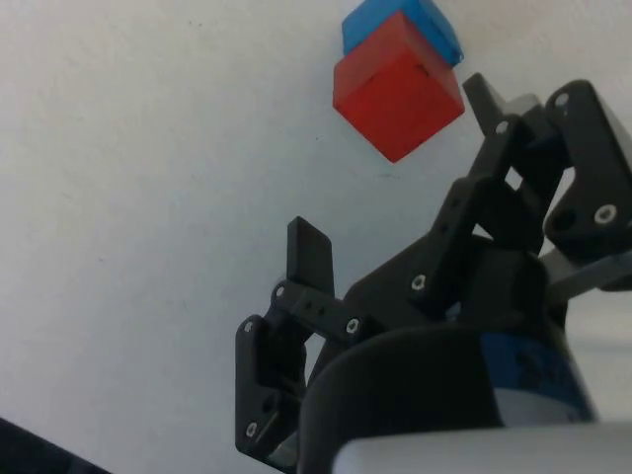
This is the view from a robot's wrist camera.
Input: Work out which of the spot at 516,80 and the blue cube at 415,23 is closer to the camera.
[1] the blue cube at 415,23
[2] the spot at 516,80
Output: [1]
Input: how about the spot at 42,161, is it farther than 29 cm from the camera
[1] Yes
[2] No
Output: [1]
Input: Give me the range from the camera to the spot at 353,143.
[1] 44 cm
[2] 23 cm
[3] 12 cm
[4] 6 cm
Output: [1]
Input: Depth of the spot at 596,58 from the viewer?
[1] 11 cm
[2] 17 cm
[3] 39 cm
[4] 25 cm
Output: [3]
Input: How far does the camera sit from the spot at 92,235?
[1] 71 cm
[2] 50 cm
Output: [2]
